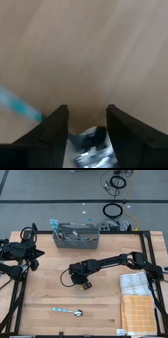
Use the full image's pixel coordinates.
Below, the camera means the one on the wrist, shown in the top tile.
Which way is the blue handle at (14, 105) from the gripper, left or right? left
